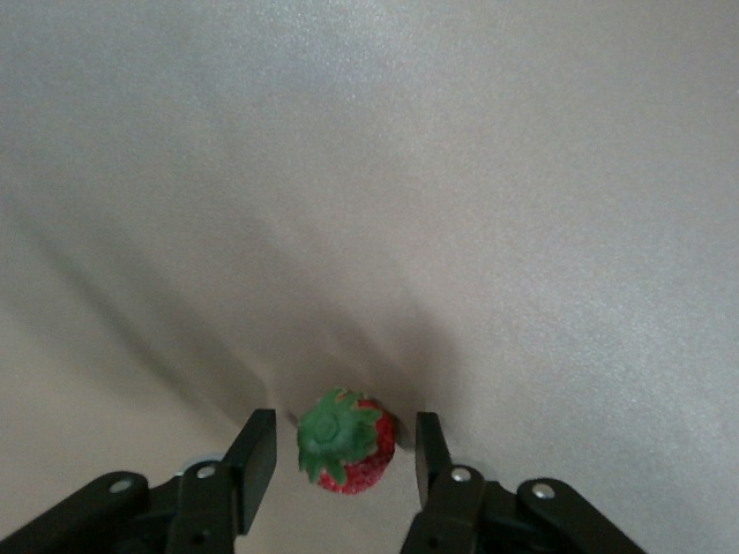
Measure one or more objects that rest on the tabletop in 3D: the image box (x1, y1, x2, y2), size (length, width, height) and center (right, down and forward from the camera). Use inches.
red strawberry: [298, 388, 395, 494], [1.2, 1.0, 1.0], [-0.3, 2.0, 5.7] in

